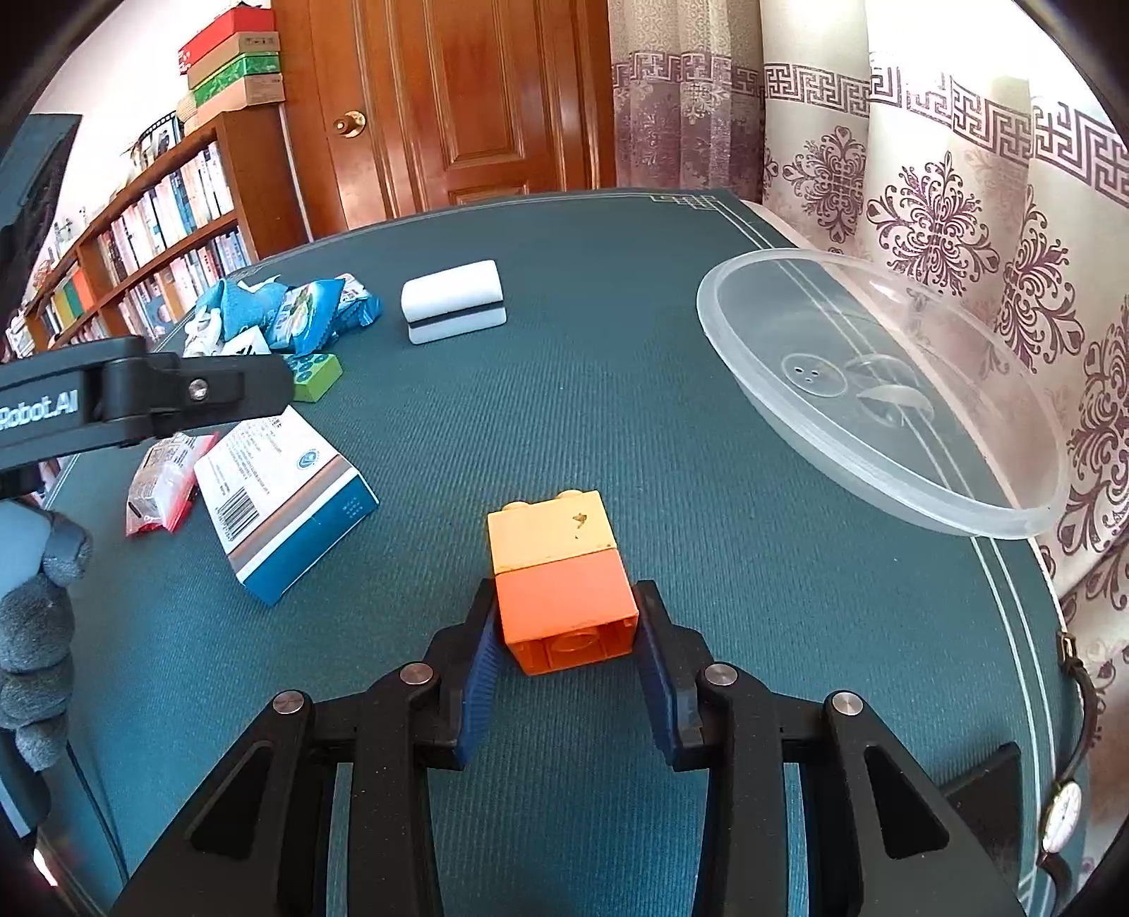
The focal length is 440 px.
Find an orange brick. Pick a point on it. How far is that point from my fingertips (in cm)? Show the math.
Where the fingertips would meet: at (570, 597), depth ≈ 12.9 cm
Orange brick: at (570, 612), depth ≈ 9.8 cm
Ahead = object depth - fingertip depth = 9.8 - 12.9 = -3.1 cm
Right of the fingertips ≈ 0.0 cm
Down from the fingertips ≈ -0.5 cm
Straight-line distance = √(ahead² + right² + down²) = √((-3.1)² + 0.0² + (-0.5)²) = 3.1 cm
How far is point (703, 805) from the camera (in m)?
0.086
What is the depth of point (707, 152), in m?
0.431
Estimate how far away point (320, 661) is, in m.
0.120
